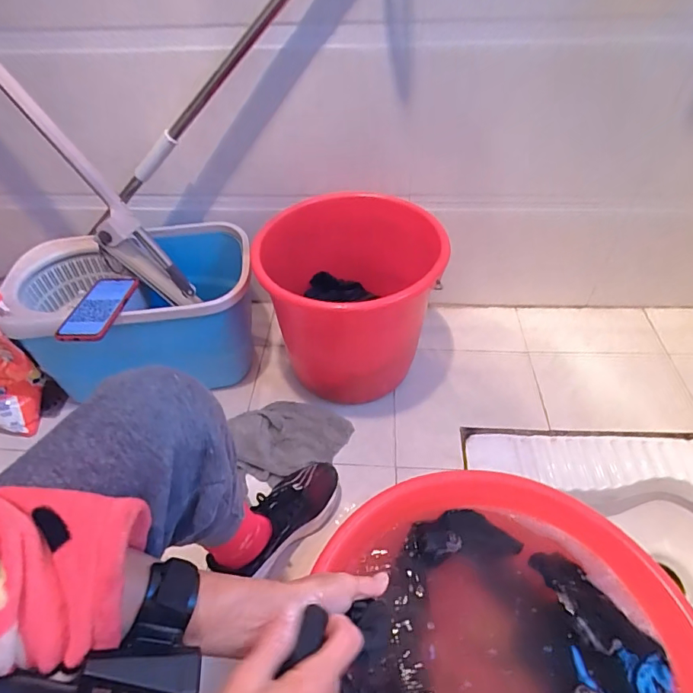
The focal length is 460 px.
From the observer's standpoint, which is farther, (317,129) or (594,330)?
(594,330)

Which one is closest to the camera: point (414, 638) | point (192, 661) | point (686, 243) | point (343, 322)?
point (192, 661)

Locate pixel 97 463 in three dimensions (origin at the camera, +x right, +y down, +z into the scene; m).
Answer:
(-0.183, 0.086, 0.337)

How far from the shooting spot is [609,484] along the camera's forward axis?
863mm

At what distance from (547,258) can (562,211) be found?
0.420ft

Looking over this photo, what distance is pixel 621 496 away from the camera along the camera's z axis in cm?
88.5

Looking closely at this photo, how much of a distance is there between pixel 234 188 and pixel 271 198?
0.085 m

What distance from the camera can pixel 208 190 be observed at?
1046mm

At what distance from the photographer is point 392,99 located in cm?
91.3

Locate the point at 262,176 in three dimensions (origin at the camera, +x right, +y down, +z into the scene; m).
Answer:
(-0.182, -0.368, 0.996)

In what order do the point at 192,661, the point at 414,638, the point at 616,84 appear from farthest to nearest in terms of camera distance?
the point at 616,84
the point at 414,638
the point at 192,661

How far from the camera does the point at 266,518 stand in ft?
2.251

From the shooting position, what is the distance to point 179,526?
401 millimetres

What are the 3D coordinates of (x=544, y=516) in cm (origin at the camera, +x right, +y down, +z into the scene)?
(28.7, 24.7, 66.9)

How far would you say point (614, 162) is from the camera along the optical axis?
3.145 feet

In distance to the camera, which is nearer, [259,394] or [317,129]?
[317,129]

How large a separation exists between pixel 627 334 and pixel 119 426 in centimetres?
115.5

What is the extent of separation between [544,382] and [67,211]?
3.841 feet

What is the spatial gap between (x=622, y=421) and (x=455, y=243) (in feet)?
1.708

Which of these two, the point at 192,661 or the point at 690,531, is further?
the point at 690,531

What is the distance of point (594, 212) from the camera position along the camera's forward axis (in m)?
1.037

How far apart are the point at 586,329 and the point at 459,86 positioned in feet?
2.131

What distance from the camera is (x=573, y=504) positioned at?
2.164 feet
